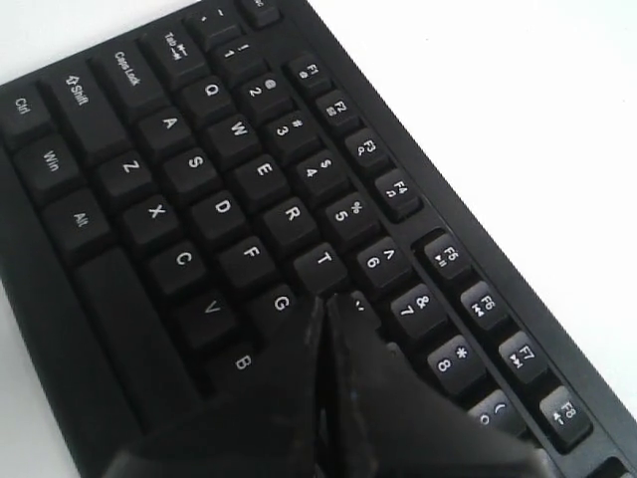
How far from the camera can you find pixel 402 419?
0.210 feet

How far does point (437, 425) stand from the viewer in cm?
6.2

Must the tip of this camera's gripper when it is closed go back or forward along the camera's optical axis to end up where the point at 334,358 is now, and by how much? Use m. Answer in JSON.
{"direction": "back", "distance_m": 0.029}

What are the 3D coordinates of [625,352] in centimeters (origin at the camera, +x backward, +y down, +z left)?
(-18.1, 4.9, -11.3)

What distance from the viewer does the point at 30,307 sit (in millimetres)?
152

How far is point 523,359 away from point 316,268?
0.226ft

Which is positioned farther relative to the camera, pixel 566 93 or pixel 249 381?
pixel 566 93

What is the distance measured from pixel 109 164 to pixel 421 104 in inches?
5.05

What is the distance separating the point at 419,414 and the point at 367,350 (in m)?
0.023

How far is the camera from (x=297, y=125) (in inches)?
6.90

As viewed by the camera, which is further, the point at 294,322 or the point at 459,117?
the point at 459,117

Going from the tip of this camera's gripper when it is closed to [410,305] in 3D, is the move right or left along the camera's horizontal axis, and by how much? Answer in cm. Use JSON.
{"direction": "right", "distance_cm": 2.8}

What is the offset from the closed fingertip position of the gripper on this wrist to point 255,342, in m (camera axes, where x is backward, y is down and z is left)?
(-0.029, 0.004, 0.021)

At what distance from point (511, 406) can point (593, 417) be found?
1.04 inches

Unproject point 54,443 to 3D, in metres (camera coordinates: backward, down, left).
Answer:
(-0.151, 0.068, 0.080)

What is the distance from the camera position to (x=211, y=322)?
0.488 ft

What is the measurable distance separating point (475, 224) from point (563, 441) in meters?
0.070

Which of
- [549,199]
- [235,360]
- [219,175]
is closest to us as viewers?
[235,360]

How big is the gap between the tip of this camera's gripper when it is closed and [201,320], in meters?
0.047

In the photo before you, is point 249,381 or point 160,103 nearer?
point 249,381

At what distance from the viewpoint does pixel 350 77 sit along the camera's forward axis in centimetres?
18.7

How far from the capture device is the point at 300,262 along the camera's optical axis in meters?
0.157

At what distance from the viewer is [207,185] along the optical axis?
0.165m

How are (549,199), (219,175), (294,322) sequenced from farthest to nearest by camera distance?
1. (549,199)
2. (219,175)
3. (294,322)

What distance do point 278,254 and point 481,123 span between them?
11.2cm

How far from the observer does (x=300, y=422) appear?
0.204ft

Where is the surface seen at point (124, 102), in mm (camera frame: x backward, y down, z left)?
(-173, -41, 68)
